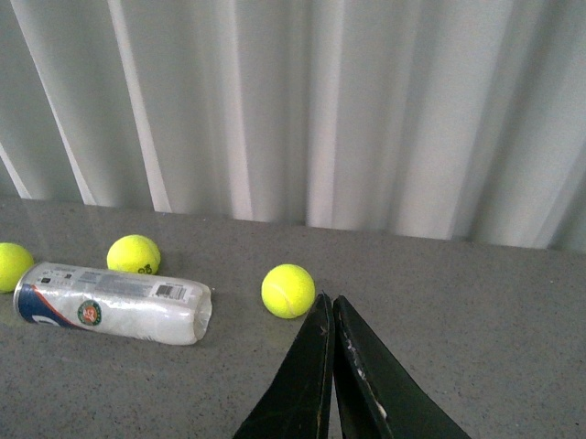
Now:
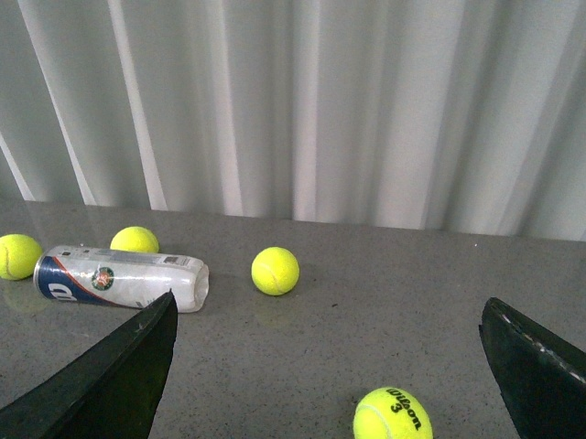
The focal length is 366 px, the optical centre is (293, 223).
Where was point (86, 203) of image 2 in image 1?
[85, 202]
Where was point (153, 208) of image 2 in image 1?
[156, 209]
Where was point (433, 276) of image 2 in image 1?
[464, 297]
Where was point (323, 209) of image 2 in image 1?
[340, 215]
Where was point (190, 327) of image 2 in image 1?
[193, 356]
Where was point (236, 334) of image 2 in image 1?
[244, 365]
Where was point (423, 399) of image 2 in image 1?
out of view
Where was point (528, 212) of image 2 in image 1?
[569, 223]
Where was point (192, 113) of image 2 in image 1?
[198, 109]
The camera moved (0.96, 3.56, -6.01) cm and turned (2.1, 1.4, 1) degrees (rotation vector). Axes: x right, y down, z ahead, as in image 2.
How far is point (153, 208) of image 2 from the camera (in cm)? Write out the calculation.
Same point in image 1: (156, 209)
Lens distortion: small
Corrected for the turn = (156, 209) rotated by (-2.1, -1.4, -1) degrees = (146, 225)
Parallax in y = 225 - 208 = 17 px
Pixels from centre = 225 - 223 = 2 px
Depth = (focal length × move down - pixels from centre × move ahead) / parallax = (366 × 3.56 - 2 × (-6.01)) / 17 = (1302.96 - (-12.02)) / 17 = 1314.98 / 17 = 77.4 cm
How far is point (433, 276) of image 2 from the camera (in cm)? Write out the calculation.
Same point in image 1: (464, 297)
Lens distortion: small
Corrected for the turn = (464, 297) rotated by (-2.1, -1.4, -1) degrees = (456, 307)
Parallax in y = 307 - 276 = 31 px
Pixels from centre = 307 - 223 = 84 px
Depth = (focal length × move down - pixels from centre × move ahead) / parallax = (366 × 3.56 - 84 × (-6.01)) / 31 = (1302.96 - (-504.84)) / 31 = 1807.8 / 31 = 58.3 cm
